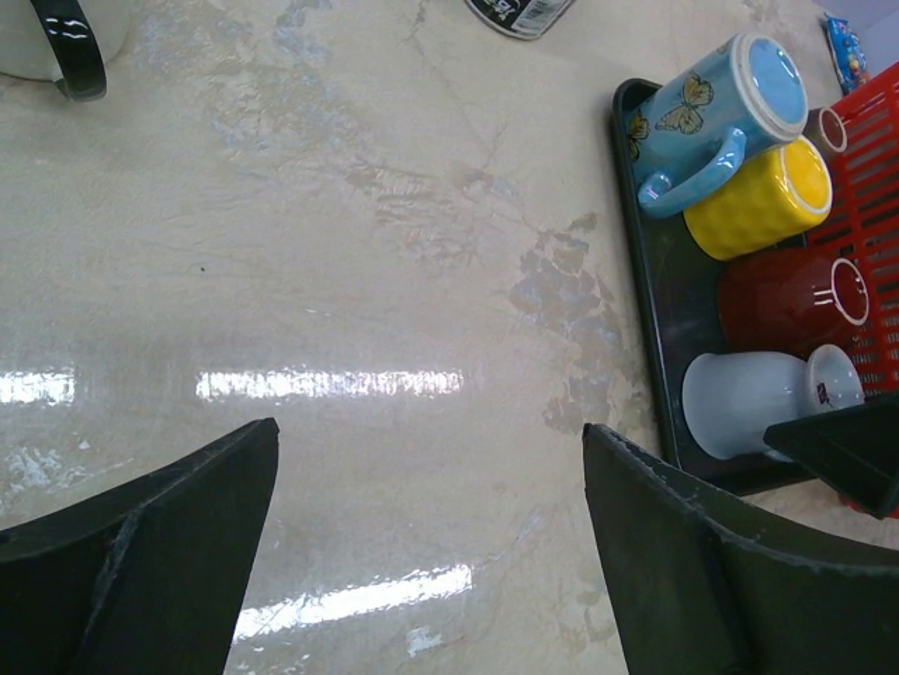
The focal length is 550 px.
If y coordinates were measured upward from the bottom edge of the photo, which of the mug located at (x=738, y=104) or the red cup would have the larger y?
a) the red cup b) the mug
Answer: b
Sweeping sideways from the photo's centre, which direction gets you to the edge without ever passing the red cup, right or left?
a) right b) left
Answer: b
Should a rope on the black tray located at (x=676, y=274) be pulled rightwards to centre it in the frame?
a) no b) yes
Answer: a
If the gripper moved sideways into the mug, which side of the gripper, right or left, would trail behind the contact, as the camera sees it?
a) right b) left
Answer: b
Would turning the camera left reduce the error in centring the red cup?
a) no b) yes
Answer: a
